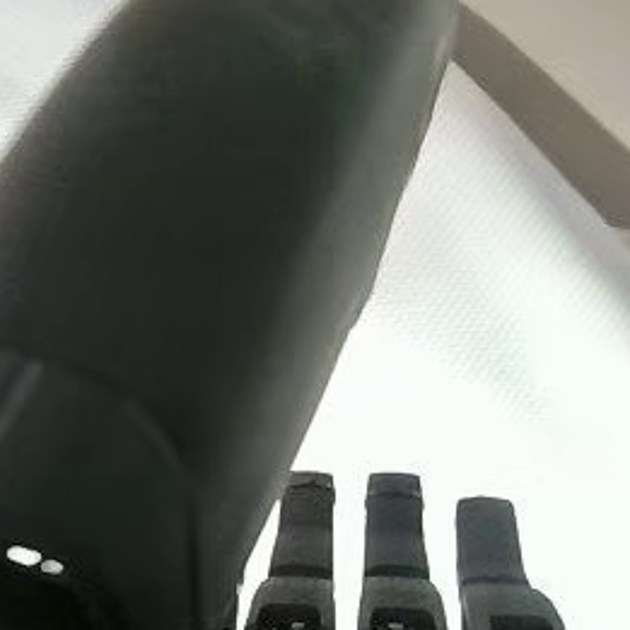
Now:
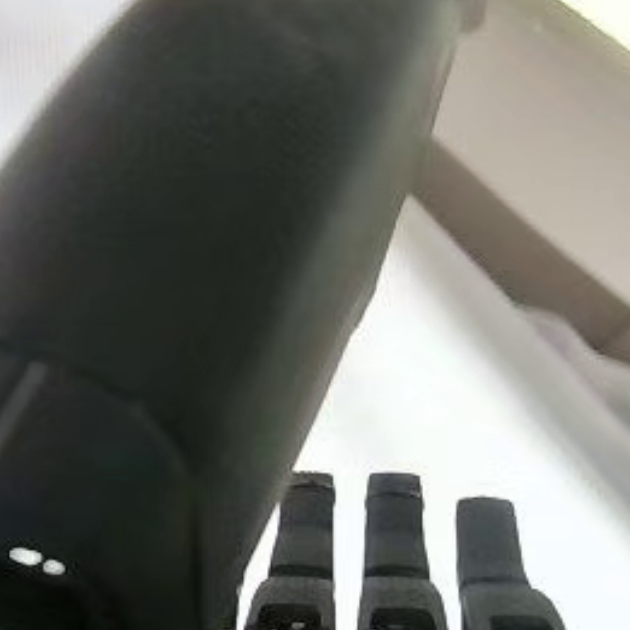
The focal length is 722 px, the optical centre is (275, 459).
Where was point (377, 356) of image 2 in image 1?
[494, 280]
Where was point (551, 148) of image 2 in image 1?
out of view
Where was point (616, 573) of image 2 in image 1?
out of view
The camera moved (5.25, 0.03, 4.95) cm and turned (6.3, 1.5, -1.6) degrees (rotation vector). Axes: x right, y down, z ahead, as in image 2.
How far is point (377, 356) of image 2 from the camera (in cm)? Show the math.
Match in image 1: (494, 280)
Lens distortion: small
Without the rotation = (494, 280) rotated by (-6.3, -1.5, 1.6) degrees = (473, 369)
Parallax in x = 473 − 377 = 96 px
Pixels from centre = 473 − 275 = 198 px
Depth = (focal length × move right − pixels from centre × move ahead) ÷ parallax = (722 × 5.25 − 198 × 4.95) ÷ 96 = (3790.5 − 980.1) ÷ 96 = 2810.4 ÷ 96 = 29.3 cm
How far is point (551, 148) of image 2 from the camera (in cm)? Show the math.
Match in image 1: out of view, so can't triangulate
Estimated depth ≈ 36.0 cm
